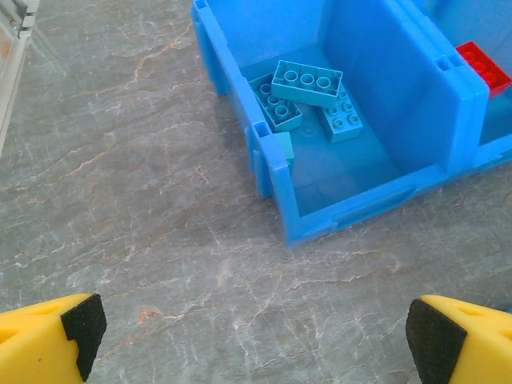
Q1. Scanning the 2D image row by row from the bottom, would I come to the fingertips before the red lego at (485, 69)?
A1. yes

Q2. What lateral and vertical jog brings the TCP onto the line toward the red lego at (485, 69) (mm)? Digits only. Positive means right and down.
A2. (+242, -46)

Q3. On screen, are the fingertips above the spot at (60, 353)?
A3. yes

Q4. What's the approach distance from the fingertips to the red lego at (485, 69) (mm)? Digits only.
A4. 289

